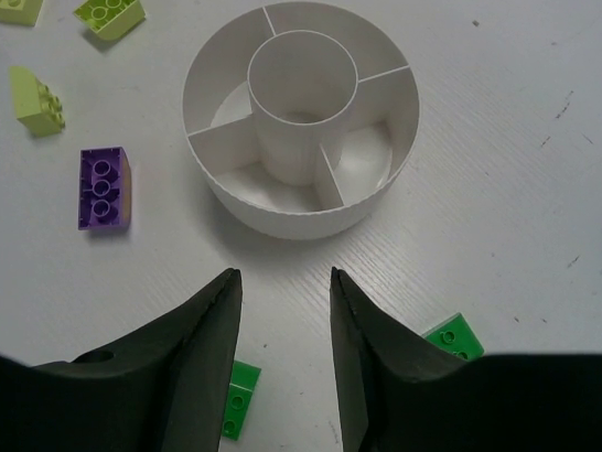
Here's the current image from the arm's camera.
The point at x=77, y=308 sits thirty-two centimetres from the camera.
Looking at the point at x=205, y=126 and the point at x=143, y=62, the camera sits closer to the point at x=205, y=126.
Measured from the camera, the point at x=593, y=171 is thirty-six centimetres away.
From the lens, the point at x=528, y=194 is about thirty-five centimetres away.
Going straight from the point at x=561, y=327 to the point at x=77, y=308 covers thirty-seven centimetres.
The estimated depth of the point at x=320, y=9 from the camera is twenty-nine centimetres.
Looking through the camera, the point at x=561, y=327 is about thirty-two centimetres away.
